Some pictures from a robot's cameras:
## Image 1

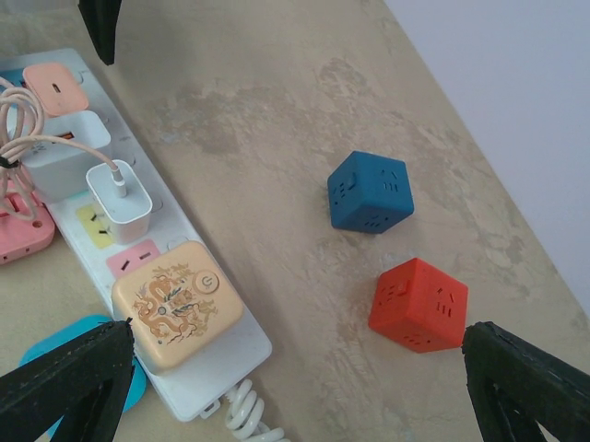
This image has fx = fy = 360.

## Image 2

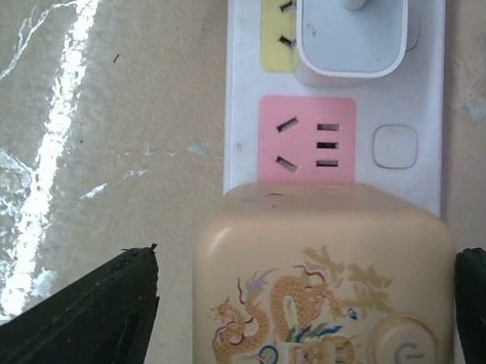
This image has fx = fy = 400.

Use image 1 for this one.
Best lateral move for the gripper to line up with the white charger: left.
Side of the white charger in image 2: right.
